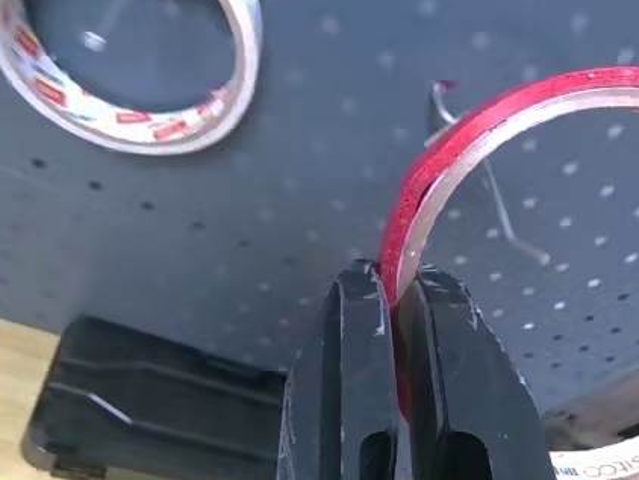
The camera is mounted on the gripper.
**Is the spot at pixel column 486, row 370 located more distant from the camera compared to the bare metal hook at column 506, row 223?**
No

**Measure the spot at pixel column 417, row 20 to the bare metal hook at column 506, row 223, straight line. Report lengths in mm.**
119 millimetres

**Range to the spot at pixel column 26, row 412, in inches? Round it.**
14 inches

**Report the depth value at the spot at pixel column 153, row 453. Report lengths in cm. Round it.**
34 centimetres

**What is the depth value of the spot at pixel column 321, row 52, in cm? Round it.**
23 centimetres

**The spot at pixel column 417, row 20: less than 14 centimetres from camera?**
No

